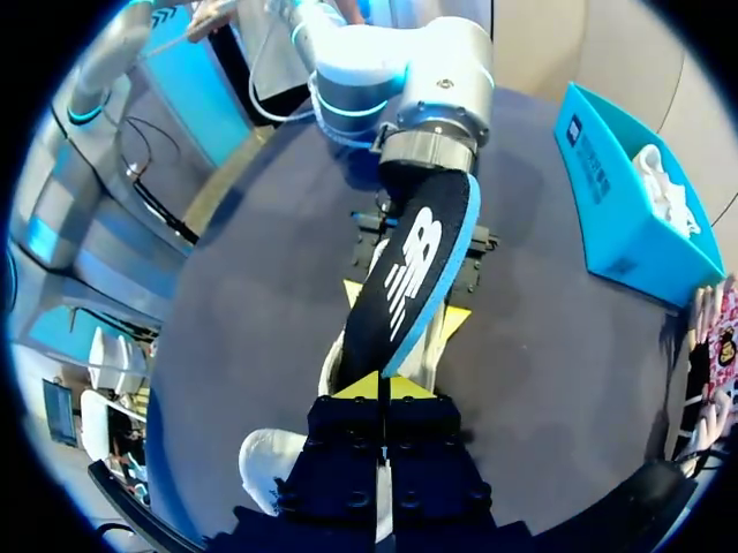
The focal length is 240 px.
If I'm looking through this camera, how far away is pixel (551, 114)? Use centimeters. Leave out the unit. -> 40.1
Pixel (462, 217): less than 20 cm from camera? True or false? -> True.
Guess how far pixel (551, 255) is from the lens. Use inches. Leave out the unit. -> 10.4
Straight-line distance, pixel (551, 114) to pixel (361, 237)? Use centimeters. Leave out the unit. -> 62.9
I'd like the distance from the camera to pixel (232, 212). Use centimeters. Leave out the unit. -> 36.8
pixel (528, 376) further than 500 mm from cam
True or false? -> False.
